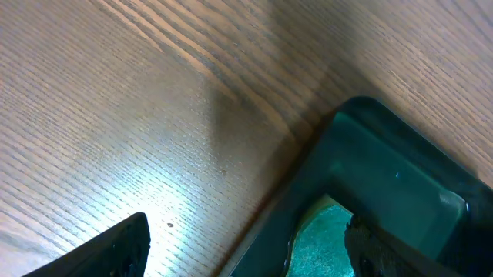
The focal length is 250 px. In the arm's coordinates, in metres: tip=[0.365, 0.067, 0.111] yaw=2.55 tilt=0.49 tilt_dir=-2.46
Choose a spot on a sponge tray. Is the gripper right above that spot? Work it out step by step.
Sponge tray: pixel (400, 185)
Where the gripper would land: (224, 179)
Error right in the image ~ 0.165 m
Error up in the image ~ -0.007 m
Image right, in the arm's axes = (cos(yaw), sin(yaw)) = (cos(2.55), sin(2.55)) = (-0.830, 0.558)
Image up, in the arm's axes = (-sin(yaw), cos(yaw)) = (-0.558, -0.830)
Move = error right * image right + error up * image up = 0.165 * (-0.830, 0.558) + (-0.007) * (-0.558, -0.830) = (-0.133, 0.098) m
New position = tip + move = (0.365, 0.067) + (-0.133, 0.098) = (0.232, 0.165) m
Distance to move = sqrt((-0.133)**2 + 0.098**2) = 0.165 m
Lined up (within 0.02 m)? 0.165 >= 0.02, so no
